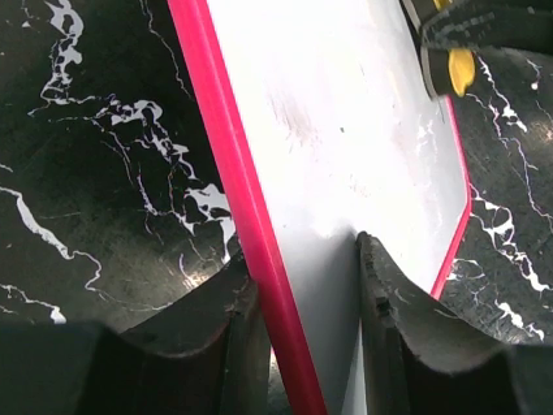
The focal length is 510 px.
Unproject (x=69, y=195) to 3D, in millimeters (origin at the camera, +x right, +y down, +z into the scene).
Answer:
(-128, -8, 329)

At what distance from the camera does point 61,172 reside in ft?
1.070

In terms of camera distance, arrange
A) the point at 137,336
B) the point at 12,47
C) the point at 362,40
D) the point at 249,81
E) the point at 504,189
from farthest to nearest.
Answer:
the point at 504,189
the point at 12,47
the point at 362,40
the point at 249,81
the point at 137,336

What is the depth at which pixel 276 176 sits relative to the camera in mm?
119

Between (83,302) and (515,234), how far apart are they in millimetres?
315

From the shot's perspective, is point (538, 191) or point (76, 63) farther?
point (538, 191)

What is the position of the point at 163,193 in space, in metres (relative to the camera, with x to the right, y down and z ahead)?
(-0.072, -0.010, 0.337)

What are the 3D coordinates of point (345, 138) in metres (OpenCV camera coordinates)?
(0.022, -0.022, 0.162)

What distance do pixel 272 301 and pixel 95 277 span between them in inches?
9.86

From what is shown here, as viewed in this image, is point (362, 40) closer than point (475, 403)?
No

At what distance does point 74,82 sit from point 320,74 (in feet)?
0.721

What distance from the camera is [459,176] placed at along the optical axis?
1.091 ft

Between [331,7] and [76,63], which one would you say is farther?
[76,63]

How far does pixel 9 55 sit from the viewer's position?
31.4 cm

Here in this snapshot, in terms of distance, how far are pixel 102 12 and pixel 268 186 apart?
0.257m

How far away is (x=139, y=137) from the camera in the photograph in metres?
0.331

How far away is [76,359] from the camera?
1.44 inches

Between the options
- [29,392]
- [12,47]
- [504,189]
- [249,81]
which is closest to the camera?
[29,392]

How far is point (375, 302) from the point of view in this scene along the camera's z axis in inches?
3.95

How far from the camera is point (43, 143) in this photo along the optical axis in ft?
1.058

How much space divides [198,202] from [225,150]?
235 mm

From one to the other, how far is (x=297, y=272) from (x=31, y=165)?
25.9 centimetres

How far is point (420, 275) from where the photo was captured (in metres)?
0.213
